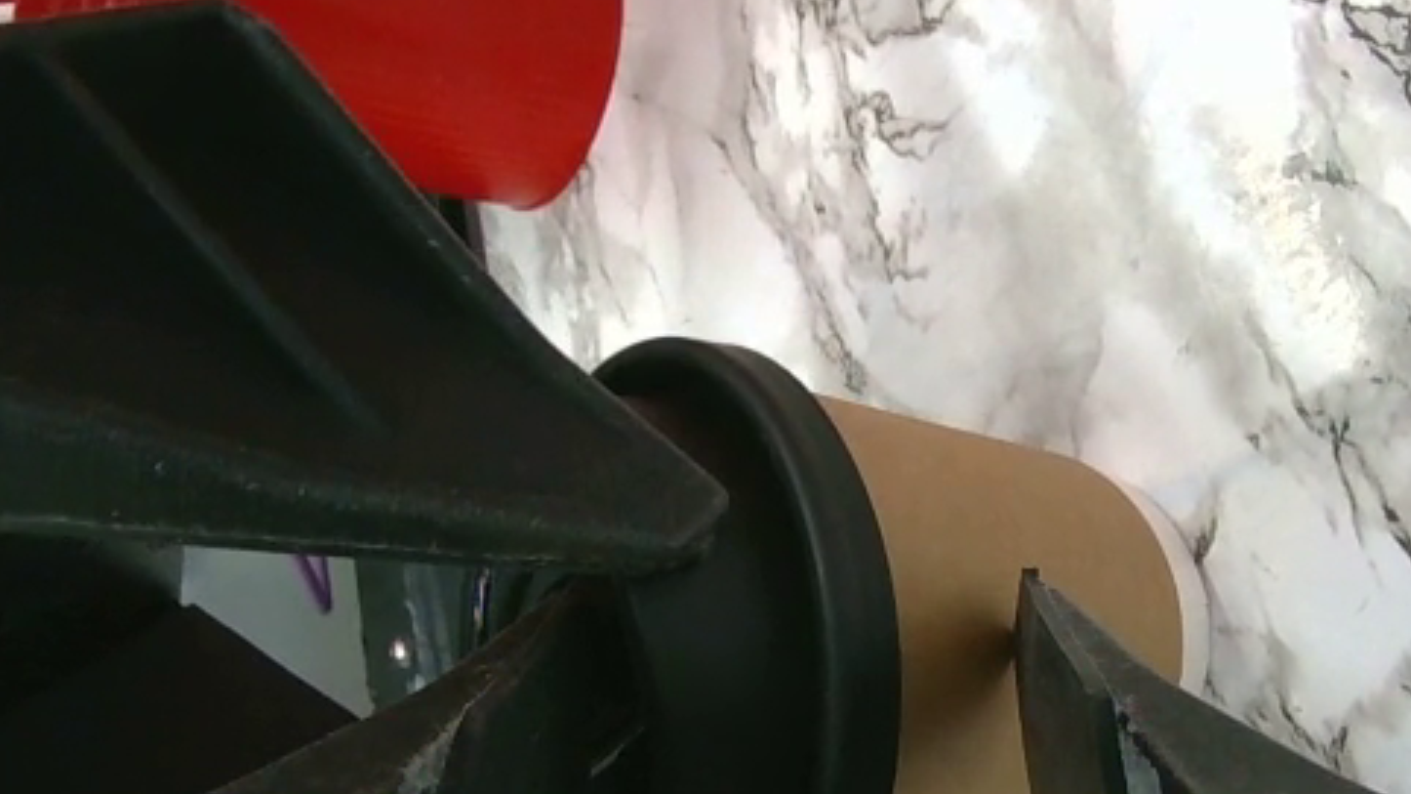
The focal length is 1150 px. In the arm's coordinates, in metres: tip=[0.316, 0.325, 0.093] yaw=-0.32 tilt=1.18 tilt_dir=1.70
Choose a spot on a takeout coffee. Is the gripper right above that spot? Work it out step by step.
Takeout coffee: at (938, 637)
Going straight down, the gripper lands at: (1161, 611)
Gap right in the picture ≈ 0.018 m (measured in the arm's xy plane; from this camera angle, the point appears left of the landing spot)
Gap up in the picture ≈ -0.003 m
Picture right, in the arm's axes = (cos(yaw), sin(yaw)) = (cos(-0.32), sin(-0.32)) = (0.949, -0.315)
Picture up, in the arm's axes = (-sin(yaw), cos(yaw)) = (0.315, 0.949)
Move = gap right * picture right + gap up * picture up = 0.018 * (0.949, -0.315) + (-0.003) * (0.315, 0.949) = (0.016, -0.009) m
Target = tip + move = (0.316, 0.325) + (0.016, -0.009) = (0.332, 0.316) m
Length of the move = sqrt(0.016^2 + (-0.009)^2) = 0.018 m
Lined up (within 0.02 m)? 0.018 < 0.02, so yes
